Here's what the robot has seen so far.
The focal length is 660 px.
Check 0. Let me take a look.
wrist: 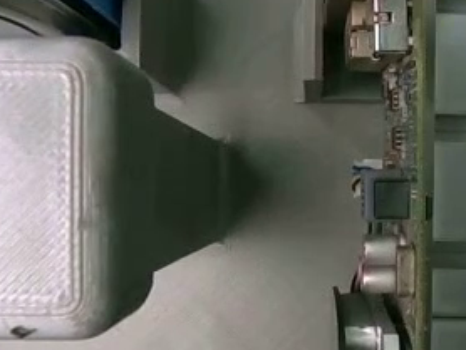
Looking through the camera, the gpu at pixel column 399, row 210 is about 13 cm away.
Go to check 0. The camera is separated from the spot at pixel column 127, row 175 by 7 cm.
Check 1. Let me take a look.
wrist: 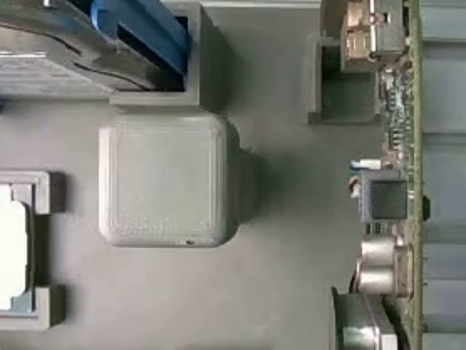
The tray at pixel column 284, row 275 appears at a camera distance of 28 cm.
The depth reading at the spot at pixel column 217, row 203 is 14 cm.
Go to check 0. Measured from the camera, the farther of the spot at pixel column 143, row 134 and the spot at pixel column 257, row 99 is the spot at pixel column 257, row 99.
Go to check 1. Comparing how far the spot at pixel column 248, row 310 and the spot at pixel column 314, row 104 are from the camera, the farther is the spot at pixel column 248, row 310.
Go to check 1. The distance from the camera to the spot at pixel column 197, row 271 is 29 cm.
